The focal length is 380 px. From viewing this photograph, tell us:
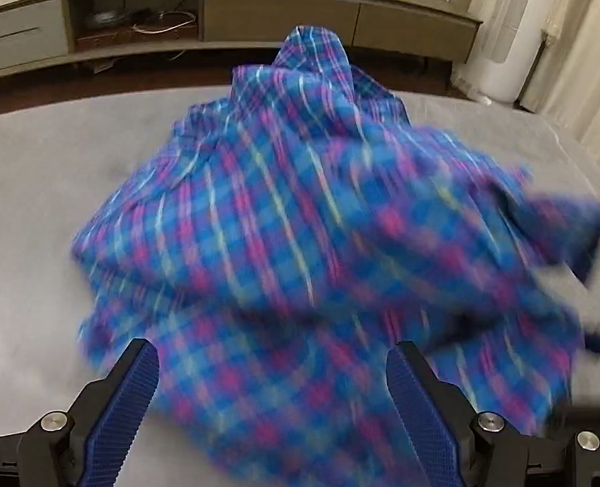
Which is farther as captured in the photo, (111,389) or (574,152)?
(574,152)

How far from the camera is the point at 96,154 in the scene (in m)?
0.30

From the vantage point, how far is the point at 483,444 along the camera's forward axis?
0.07 metres

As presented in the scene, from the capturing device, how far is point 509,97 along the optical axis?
152.5 centimetres

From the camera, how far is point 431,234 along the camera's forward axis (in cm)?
11.7

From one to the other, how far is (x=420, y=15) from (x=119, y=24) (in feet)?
3.79

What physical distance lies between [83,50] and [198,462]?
141.1cm

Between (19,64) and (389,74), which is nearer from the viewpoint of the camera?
(19,64)

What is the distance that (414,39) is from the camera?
133.8 centimetres

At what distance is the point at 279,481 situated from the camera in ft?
0.54

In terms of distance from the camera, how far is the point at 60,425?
64 mm

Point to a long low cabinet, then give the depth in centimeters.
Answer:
(203, 8), 108.5 centimeters

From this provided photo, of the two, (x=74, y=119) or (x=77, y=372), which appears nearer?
(x=77, y=372)

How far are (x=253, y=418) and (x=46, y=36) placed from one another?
1.44m

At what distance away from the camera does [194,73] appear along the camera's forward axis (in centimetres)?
130.9

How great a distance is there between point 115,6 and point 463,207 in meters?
1.50

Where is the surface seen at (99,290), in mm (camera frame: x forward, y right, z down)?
(201, -118, 28)

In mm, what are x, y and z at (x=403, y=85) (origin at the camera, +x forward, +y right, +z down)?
(1449, 439, -655)
